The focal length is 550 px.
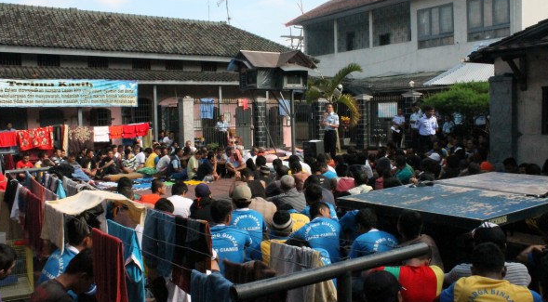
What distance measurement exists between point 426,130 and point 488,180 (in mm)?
9095

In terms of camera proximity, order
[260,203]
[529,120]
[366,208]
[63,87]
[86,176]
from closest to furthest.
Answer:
[366,208], [260,203], [529,120], [86,176], [63,87]

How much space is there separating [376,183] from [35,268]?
5.27 meters

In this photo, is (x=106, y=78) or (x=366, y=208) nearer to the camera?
(x=366, y=208)

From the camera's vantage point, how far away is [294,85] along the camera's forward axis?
12951 millimetres

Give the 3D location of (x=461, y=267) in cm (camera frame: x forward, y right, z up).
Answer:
(422, 143, -88)

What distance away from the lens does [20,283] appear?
659cm

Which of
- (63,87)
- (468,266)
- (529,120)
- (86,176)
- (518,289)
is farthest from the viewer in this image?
(63,87)

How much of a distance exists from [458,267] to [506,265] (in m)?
0.35

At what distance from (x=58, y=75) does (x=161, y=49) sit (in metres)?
5.43

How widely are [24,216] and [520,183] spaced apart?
6370mm

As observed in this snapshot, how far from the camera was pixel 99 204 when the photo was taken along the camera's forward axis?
6.01 m

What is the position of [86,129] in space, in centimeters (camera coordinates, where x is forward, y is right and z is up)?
(1901, -648, 74)

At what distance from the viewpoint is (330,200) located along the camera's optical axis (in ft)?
25.1

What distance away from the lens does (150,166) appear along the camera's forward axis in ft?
52.6

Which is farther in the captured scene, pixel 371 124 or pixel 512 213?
pixel 371 124

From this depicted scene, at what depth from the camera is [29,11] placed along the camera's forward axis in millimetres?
24819

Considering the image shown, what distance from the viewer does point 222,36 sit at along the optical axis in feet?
96.7

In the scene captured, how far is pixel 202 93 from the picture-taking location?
27.0 m

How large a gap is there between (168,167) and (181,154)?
36.7 inches

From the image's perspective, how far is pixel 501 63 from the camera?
11.9 meters

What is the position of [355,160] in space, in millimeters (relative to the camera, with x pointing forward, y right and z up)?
(11641, 1722, -195)

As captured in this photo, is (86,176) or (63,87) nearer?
(86,176)
